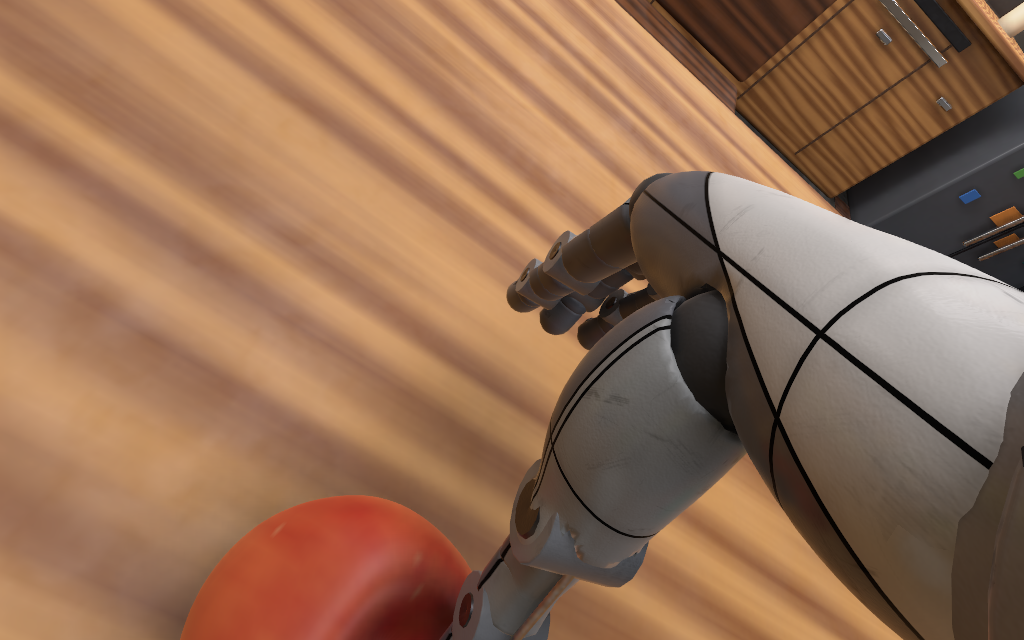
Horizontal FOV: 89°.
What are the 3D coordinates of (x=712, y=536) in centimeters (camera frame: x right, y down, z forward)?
(12.5, 13.5, 32.6)

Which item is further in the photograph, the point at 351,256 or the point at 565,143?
the point at 565,143

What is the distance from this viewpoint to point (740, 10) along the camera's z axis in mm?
1357

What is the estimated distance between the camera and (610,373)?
9.0 cm

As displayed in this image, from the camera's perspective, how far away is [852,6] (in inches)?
88.98

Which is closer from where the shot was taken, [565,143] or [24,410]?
[24,410]

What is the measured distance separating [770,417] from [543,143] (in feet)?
1.205

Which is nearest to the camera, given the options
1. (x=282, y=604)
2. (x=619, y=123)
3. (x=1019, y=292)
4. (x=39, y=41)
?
(x=1019, y=292)

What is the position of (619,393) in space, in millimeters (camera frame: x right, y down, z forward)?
(18, 12, 87)

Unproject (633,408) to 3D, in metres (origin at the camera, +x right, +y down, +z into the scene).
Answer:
(0.020, 0.015, 0.086)

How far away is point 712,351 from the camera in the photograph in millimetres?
80

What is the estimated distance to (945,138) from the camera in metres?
2.705

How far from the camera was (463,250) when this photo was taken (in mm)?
315

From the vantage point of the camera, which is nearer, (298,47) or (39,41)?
(39,41)

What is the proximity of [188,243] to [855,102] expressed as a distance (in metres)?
3.096

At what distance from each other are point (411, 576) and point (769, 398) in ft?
0.360

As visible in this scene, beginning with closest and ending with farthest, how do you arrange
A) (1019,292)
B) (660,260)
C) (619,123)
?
(1019,292) → (660,260) → (619,123)

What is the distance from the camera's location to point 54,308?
0.645ft

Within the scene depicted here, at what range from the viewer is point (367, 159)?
1.000 ft

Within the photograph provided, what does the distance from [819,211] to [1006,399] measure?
0.046 m

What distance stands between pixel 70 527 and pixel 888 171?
3.662 meters

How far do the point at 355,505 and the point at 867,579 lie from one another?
0.431 feet

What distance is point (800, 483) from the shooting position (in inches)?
2.45
